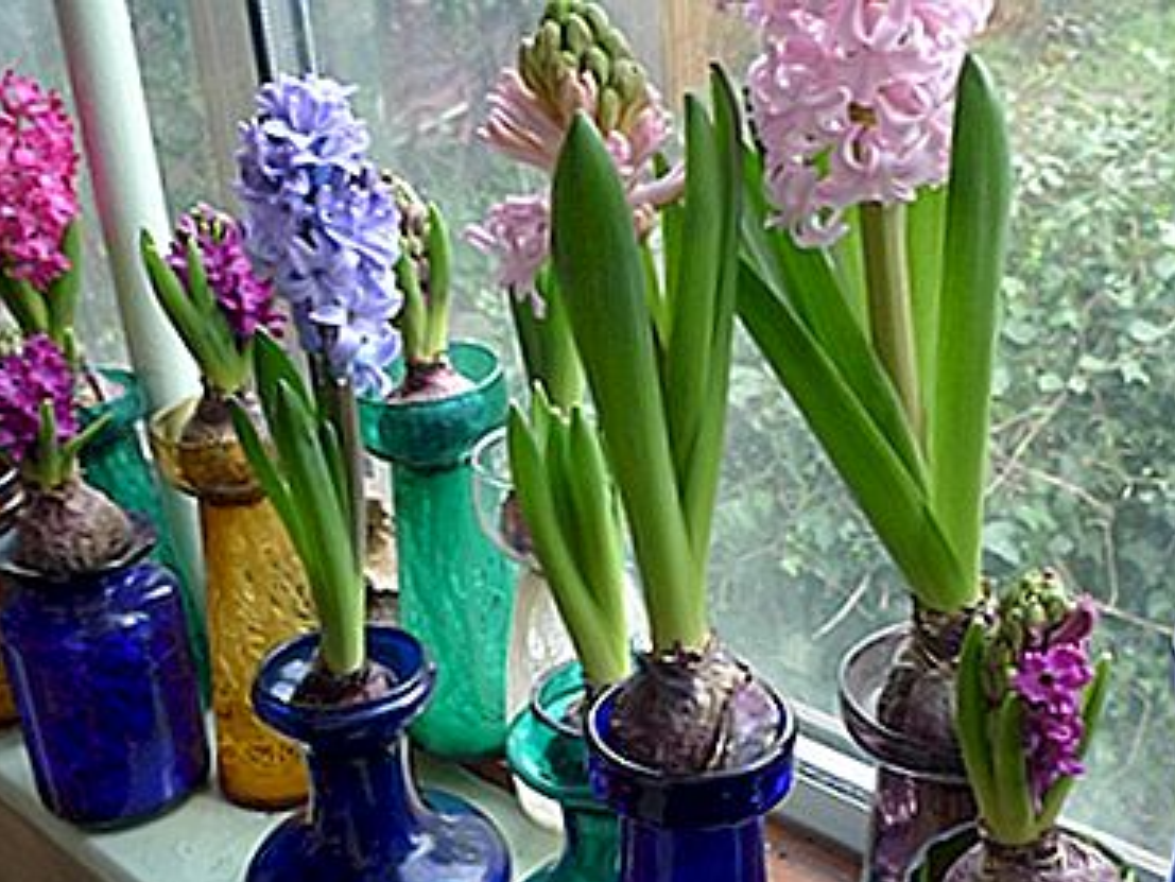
Taking its longest dimension, the green glass vase at pixel (450, 552) measures about 0.19 m.
When sizing up the yellow glass bottle at pixel (240, 600) and the light blue flower cluster, the larger one is the yellow glass bottle.
